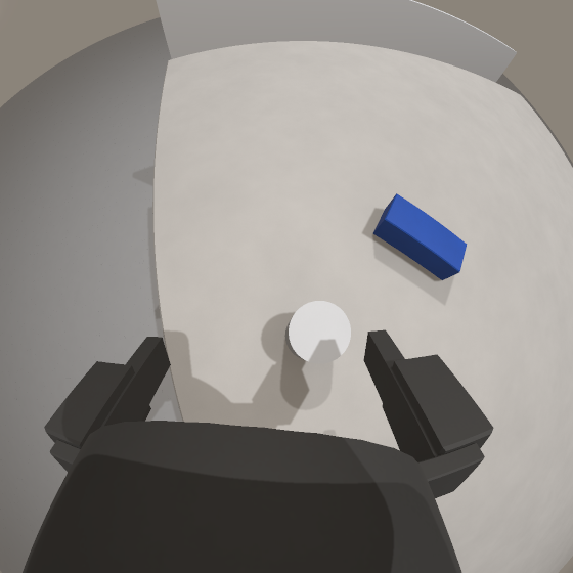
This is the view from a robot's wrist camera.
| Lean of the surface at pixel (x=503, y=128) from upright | 90 deg |
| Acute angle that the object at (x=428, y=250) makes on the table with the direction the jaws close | 33 deg |
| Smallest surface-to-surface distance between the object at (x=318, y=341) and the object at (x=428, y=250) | 0.081 m |
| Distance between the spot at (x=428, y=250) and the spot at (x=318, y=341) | 0.114 m |
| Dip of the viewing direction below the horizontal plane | 76 deg |
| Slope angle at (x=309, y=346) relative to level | 0 deg |
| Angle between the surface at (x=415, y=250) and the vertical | 0 deg |
